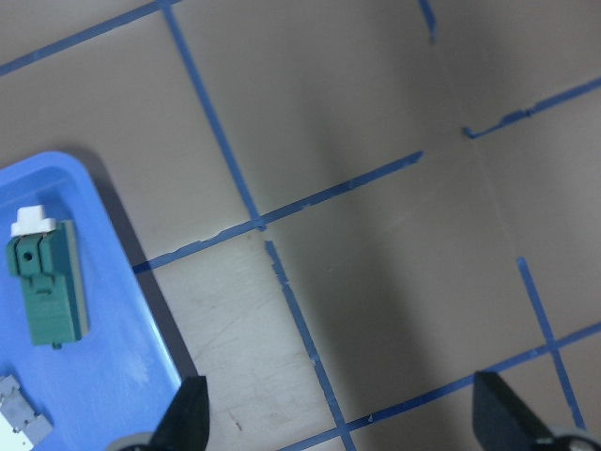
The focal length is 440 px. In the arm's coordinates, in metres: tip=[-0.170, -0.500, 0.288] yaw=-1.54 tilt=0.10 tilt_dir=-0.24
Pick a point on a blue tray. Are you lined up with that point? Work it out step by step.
Blue tray: pixel (103, 389)
Where the gripper would land: (310, 277)
Offset right in the image ~ -0.218 m
Offset up in the image ~ -0.112 m
Image right, in the arm's axes = (cos(yaw), sin(yaw)) = (cos(-1.54), sin(-1.54)) = (0.031, -1.000)
Image up, in the arm's axes = (-sin(yaw), cos(yaw)) = (1.000, 0.031)
Move = offset right * image right + offset up * image up = -0.218 * (0.031, -1.000) + (-0.112) * (1.000, 0.031) = (-0.119, 0.215) m
Target = tip + move = (-0.170, -0.500) + (-0.119, 0.215) = (-0.289, -0.285) m
Distance to move = sqrt((-0.119)**2 + 0.215**2) = 0.246 m
Lined up (within 0.02 m)? 0.246 >= 0.02, so no
